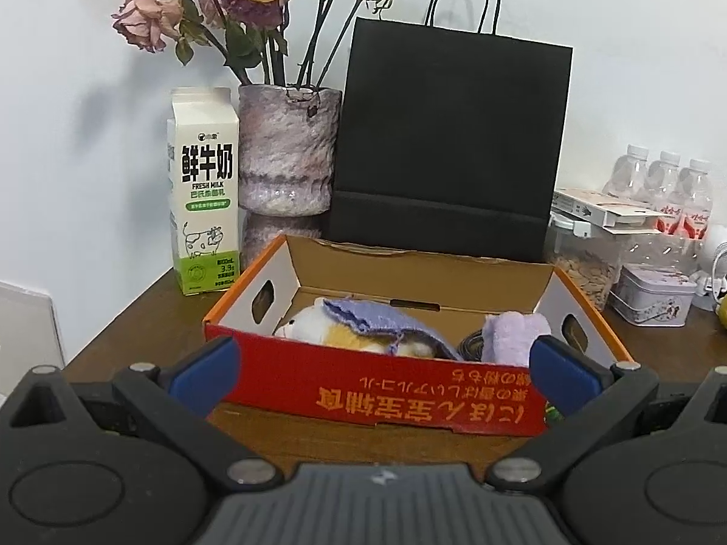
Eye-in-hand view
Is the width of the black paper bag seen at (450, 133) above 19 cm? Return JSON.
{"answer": true}

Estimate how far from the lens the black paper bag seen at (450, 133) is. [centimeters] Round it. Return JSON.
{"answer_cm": 50}

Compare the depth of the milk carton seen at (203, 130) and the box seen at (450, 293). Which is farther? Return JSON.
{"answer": "box"}

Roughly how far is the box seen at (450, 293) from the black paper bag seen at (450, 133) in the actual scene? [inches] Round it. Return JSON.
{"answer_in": 7}

